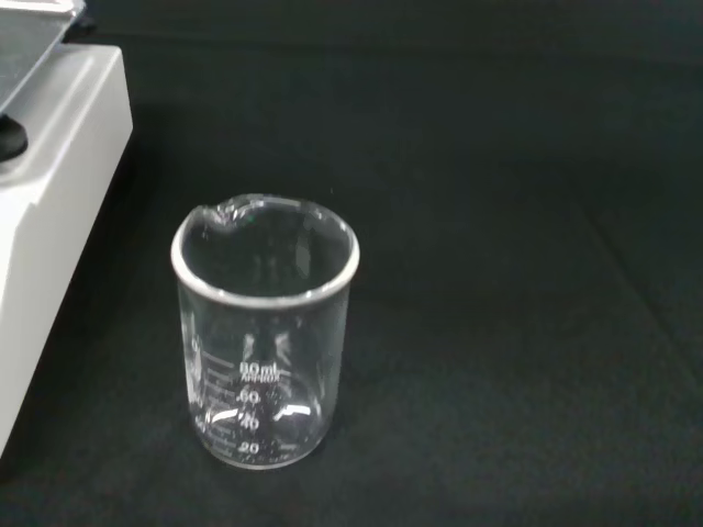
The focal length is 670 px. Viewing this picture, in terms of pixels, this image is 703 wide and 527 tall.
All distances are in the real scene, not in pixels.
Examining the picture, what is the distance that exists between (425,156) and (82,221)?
7.90 inches

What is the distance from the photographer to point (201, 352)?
0.195m

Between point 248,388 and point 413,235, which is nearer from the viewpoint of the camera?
point 248,388

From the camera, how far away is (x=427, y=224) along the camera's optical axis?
346mm

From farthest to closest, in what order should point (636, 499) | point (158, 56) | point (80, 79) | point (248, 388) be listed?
point (158, 56) > point (80, 79) > point (636, 499) > point (248, 388)

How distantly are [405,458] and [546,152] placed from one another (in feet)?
0.840

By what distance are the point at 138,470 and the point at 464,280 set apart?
0.537ft

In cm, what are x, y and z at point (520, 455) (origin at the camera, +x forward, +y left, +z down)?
(23.6, -5.8, 6.7)

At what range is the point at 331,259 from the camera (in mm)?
207

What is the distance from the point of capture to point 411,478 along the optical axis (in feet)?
0.737

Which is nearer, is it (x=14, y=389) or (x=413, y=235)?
(x=14, y=389)

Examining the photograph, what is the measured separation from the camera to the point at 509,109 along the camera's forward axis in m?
0.467

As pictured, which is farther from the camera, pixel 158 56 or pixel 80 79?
pixel 158 56

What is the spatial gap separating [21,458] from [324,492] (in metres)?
0.098

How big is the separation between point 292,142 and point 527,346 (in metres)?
0.195

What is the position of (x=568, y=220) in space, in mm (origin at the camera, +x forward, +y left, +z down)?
(361, -114, -24)

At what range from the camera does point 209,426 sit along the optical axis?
21.5cm

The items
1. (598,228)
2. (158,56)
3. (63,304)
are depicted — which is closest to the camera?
(63,304)

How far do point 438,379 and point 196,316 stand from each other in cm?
11.2

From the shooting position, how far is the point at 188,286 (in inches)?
7.01

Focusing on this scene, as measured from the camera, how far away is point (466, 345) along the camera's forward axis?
278 millimetres

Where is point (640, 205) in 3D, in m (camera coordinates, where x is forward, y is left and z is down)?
(0.380, -0.161, -0.033)

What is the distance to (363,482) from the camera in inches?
8.73
